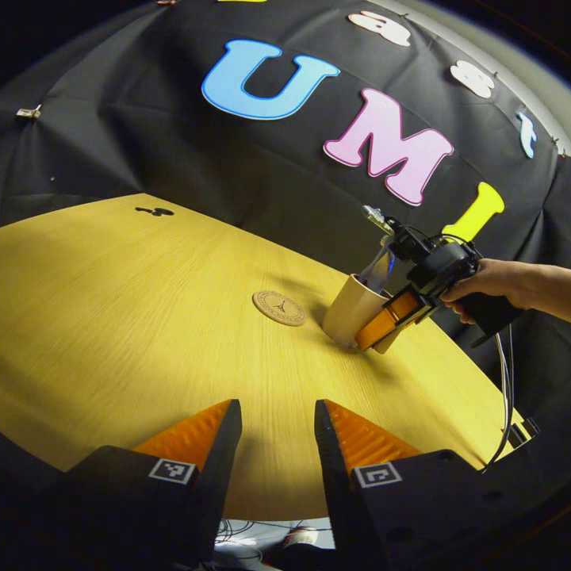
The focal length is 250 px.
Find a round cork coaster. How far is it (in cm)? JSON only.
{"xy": [279, 307], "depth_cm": 39.1}
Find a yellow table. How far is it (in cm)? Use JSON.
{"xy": [95, 333], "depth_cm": 17.5}
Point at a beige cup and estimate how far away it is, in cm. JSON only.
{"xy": [350, 311], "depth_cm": 36.7}
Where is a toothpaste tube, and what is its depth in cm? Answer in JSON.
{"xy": [378, 270], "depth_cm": 38.3}
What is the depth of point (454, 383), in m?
0.418
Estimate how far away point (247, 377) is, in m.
0.224
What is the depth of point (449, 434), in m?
0.245
